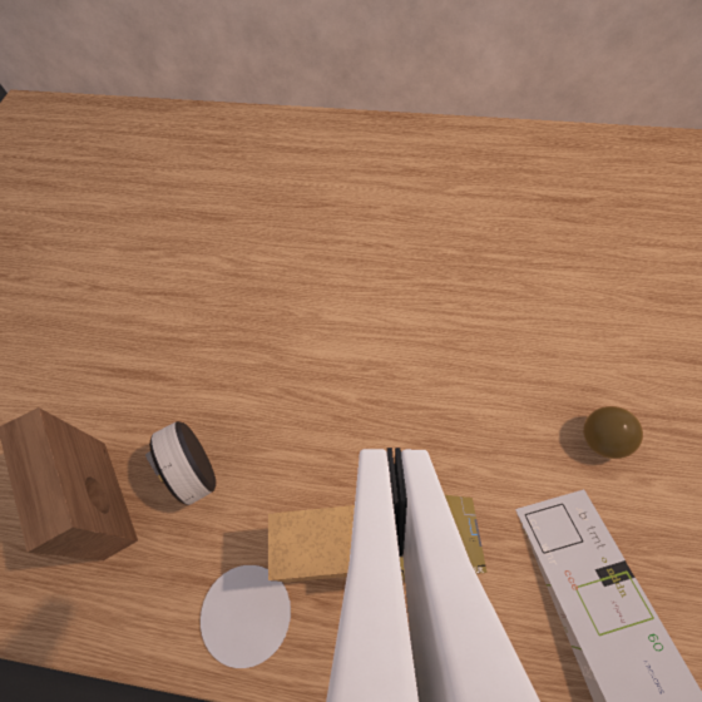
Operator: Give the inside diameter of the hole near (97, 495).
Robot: 4 cm
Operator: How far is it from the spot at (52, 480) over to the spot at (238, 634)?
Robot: 23 cm
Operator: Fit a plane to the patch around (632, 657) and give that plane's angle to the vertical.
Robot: 79°
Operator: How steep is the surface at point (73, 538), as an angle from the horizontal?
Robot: 90°
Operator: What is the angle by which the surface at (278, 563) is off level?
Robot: 0°
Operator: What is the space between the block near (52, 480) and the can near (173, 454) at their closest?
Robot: 7 cm
